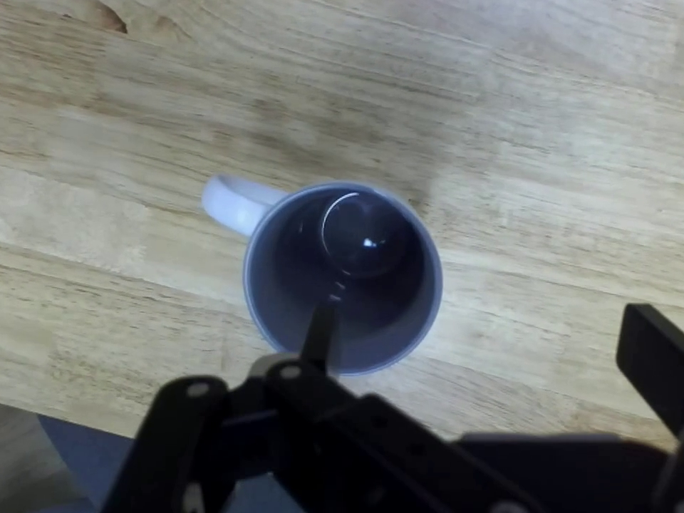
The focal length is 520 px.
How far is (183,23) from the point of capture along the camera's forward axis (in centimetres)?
32.9

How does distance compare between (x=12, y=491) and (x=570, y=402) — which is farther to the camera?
(x=12, y=491)

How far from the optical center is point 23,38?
1.125ft

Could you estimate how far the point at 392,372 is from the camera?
0.363m

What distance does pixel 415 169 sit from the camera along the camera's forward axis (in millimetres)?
331

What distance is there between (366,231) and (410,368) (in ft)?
0.334

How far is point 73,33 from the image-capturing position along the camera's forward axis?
33.9 cm

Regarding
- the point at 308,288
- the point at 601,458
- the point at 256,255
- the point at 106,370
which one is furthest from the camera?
the point at 106,370

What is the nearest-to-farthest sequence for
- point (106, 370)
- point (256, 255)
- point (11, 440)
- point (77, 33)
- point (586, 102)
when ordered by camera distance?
point (256, 255) < point (586, 102) < point (77, 33) < point (106, 370) < point (11, 440)

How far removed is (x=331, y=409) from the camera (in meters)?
0.099

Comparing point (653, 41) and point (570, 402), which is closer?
point (653, 41)

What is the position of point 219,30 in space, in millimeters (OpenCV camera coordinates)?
(-74, -138, 327)

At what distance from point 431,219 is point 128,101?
20.6cm

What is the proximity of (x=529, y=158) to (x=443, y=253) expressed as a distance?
81mm

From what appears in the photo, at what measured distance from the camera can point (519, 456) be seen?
3.54 inches

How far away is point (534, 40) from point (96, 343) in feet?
1.160

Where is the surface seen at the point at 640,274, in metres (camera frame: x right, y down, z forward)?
(0.196, 0.012, 0.328)

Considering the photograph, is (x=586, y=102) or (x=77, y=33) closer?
(x=586, y=102)

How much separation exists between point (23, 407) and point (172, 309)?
5.52 inches

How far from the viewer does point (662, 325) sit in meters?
0.133

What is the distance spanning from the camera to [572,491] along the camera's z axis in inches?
3.19

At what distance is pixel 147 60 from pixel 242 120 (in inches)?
2.68

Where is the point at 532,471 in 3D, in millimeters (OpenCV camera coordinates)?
(32, 36, 86)
